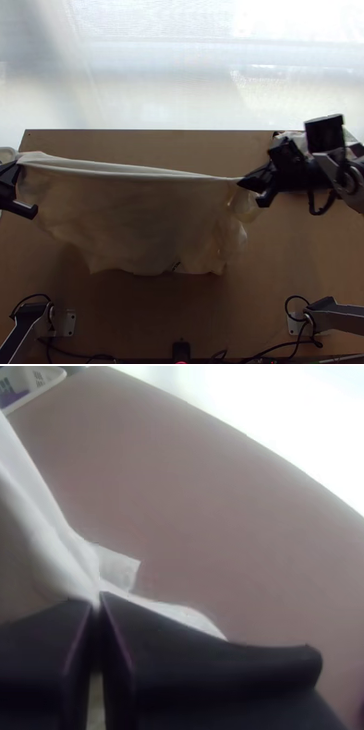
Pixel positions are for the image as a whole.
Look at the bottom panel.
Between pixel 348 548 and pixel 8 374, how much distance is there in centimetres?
113.8

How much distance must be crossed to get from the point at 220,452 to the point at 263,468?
0.082 m

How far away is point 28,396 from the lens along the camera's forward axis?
27.00 inches

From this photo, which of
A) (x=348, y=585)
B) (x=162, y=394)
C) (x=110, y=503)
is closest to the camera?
(x=348, y=585)

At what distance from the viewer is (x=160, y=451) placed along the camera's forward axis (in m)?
0.552

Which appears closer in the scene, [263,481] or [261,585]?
[261,585]

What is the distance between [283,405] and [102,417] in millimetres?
389

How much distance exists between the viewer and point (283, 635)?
1.252 feet

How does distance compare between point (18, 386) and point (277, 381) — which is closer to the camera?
point (277, 381)

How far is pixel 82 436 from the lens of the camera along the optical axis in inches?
23.36

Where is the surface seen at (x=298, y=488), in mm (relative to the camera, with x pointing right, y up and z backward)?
(195, 91, -493)

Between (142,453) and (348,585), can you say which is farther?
(142,453)

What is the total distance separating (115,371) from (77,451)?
319mm

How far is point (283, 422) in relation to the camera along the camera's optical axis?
0.632 metres

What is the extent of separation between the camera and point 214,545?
450mm

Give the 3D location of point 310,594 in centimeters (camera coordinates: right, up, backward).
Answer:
(17.8, -6.5, -40.5)

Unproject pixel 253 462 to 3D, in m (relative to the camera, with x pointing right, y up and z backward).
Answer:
(0.128, 0.142, -0.526)

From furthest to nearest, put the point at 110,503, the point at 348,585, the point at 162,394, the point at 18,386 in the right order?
the point at 18,386, the point at 162,394, the point at 110,503, the point at 348,585

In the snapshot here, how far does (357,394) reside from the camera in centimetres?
45.2

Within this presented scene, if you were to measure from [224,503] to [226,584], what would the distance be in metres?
0.134

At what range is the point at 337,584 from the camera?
1.339ft

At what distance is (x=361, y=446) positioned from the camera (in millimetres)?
515

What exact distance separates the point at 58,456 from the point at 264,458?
1.278 feet
